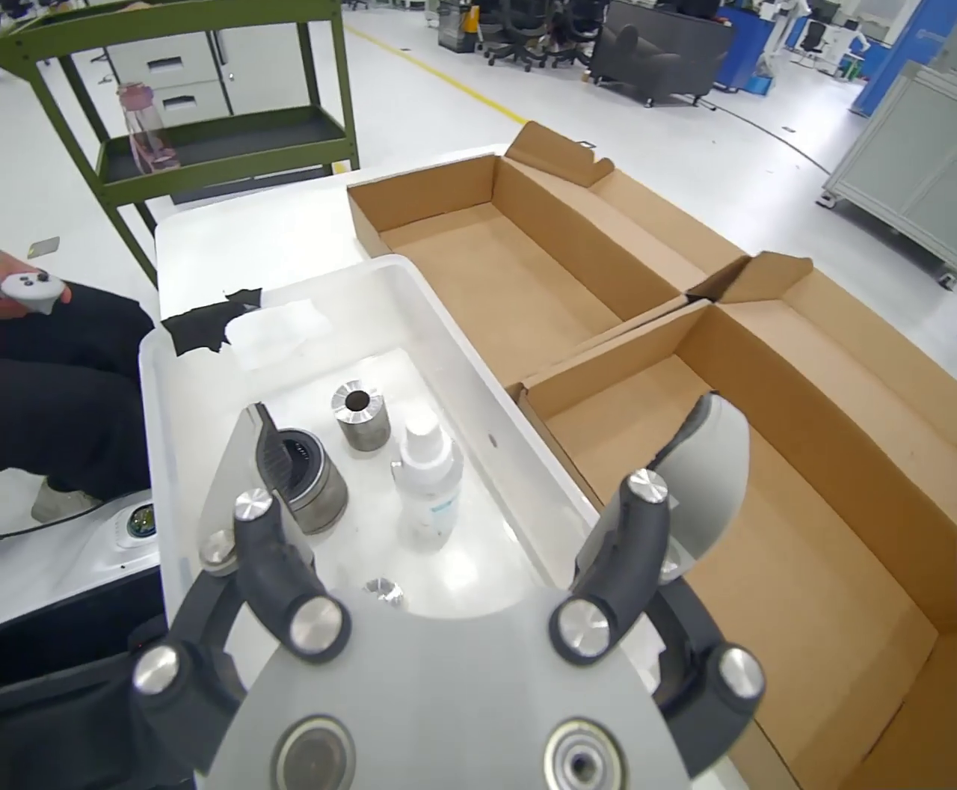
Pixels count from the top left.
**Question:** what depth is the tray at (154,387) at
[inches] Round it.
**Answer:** 8 in

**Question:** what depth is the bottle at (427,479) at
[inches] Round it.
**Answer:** 7 in

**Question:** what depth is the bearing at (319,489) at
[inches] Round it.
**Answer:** 9 in

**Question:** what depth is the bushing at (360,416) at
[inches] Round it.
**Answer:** 10 in

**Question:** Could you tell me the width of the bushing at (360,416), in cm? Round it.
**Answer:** 4 cm

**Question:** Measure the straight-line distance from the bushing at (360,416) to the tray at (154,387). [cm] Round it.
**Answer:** 13 cm

